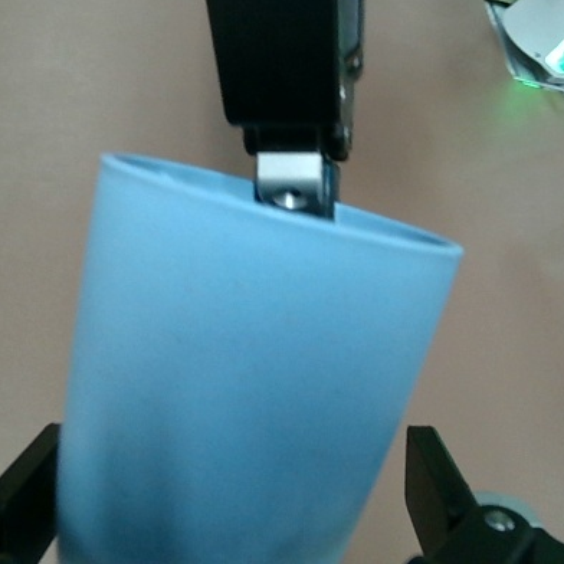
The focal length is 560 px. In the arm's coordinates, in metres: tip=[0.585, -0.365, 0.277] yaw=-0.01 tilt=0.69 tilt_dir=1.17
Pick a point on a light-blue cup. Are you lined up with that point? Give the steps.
Light-blue cup: at (253, 337)
Going straight down, the gripper lands at: (244, 435)
Gap right in the picture: about -0.014 m
Gap up in the picture: about 0.006 m
Picture right, in the arm's axes = (cos(yaw), sin(yaw)) = (cos(-0.01), sin(-0.01)) = (1.000, -0.010)
Picture up, in the arm's axes = (-sin(yaw), cos(yaw)) = (0.010, 1.000)
Move = gap right * picture right + gap up * picture up = -0.014 * (1.000, -0.010) + 0.006 * (0.010, 1.000) = (-0.014, 0.006) m
New position = tip + move = (0.585, -0.365) + (-0.014, 0.006) = (0.571, -0.359) m
Length of the move = sqrt((-0.014)^2 + 0.006^2) = 0.015 m
Lined up (within 0.02 m)? 0.015 < 0.02, so yes
